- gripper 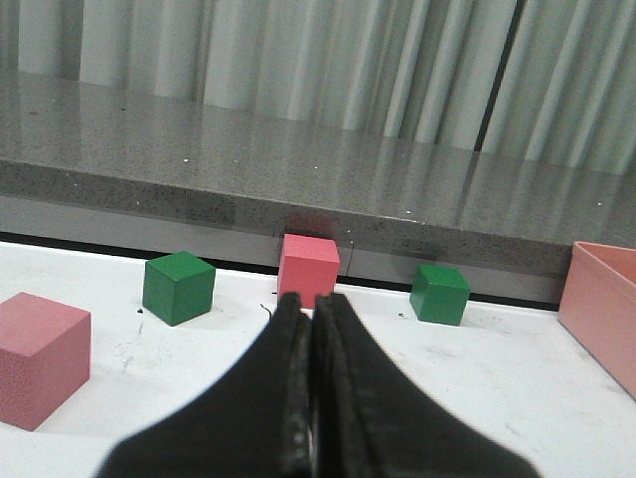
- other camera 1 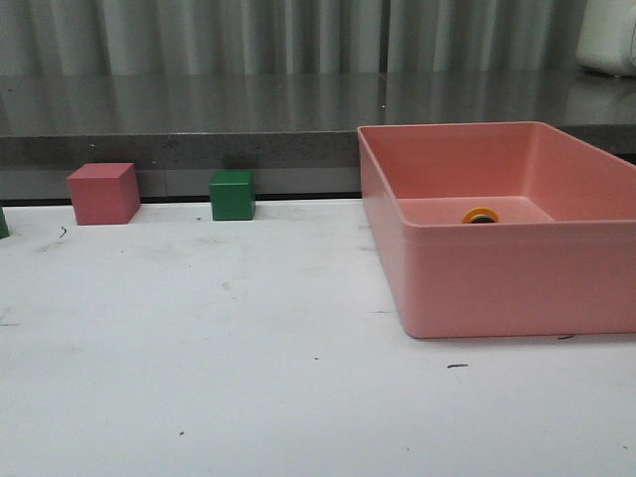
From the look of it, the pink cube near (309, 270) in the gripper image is 512 mm from the camera.
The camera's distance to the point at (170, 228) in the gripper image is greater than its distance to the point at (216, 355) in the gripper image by 138 mm.
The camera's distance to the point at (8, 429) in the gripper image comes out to 316 mm.
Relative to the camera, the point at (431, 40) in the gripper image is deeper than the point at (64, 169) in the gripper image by 613 mm.
